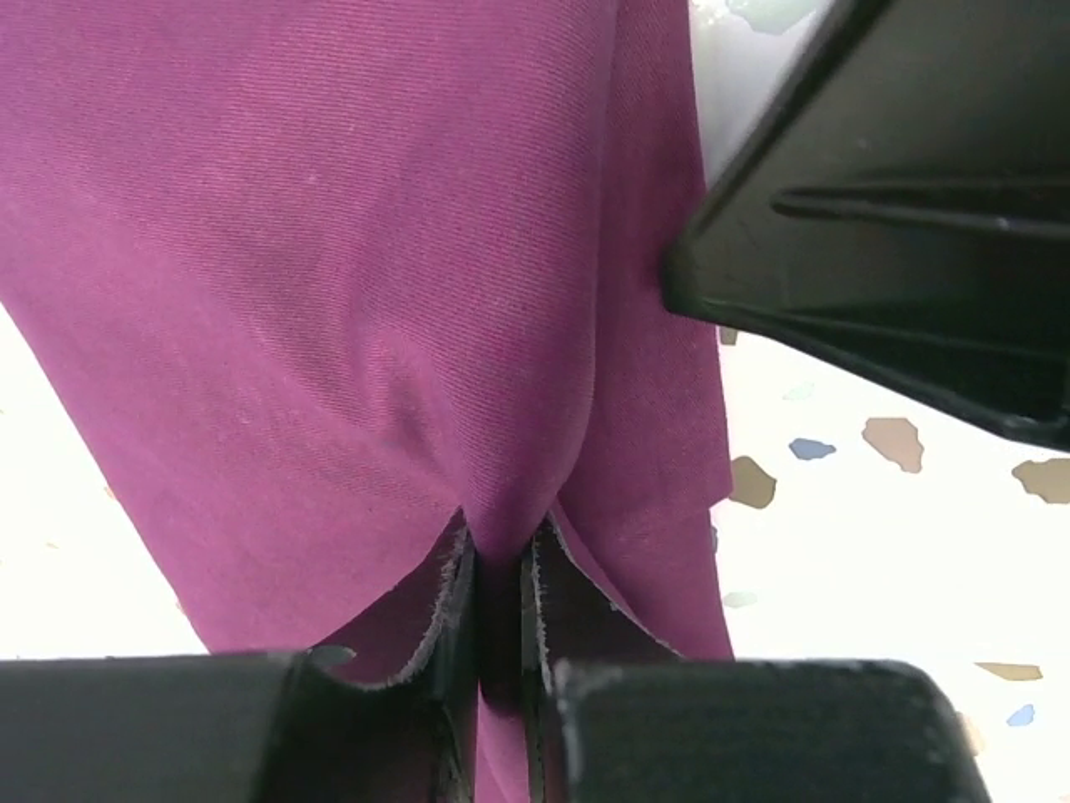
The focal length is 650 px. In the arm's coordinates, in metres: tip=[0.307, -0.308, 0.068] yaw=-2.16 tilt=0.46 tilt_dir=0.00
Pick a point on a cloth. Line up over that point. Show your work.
Cloth: pixel (331, 246)
Spot straight below the gripper: (521, 491)
Gap right in the image ≈ -0.038 m
Gap up in the image ≈ 0.057 m
Image right, in the arm's axes = (cos(yaw), sin(yaw)) = (cos(-2.16), sin(-2.16)) = (-0.556, -0.831)
Image up, in the arm's axes = (-sin(yaw), cos(yaw)) = (0.831, -0.556)
Move = gap right × image right + gap up × image up = -0.038 × (-0.556, -0.831) + 0.057 × (0.831, -0.556) = (0.068, 0.000) m
Goal = tip + move = (0.307, -0.308) + (0.068, 0.000) = (0.375, -0.308) m
Distance to move = √(0.068² + 0.000²) = 0.068 m
Lined up to begin with (within 0.02 m)? 0.068 ≥ 0.02, so no
